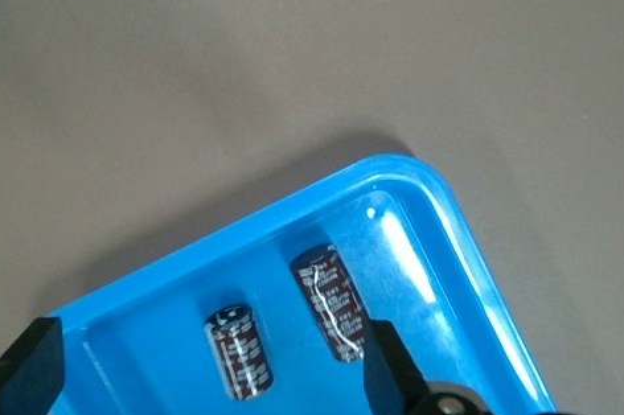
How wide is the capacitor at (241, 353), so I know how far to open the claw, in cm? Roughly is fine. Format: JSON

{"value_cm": 3}

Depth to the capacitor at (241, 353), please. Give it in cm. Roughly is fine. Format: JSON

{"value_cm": 28}

